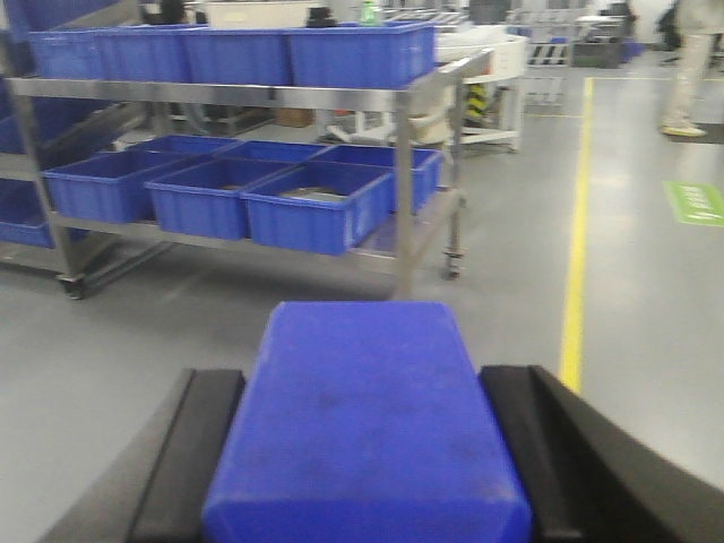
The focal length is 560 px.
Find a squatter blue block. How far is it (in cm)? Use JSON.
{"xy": [365, 440], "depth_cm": 8.4}
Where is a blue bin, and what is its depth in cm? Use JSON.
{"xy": [290, 223], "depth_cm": 163.2}
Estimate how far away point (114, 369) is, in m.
1.816
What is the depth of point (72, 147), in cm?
216.1
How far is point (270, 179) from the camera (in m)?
1.821
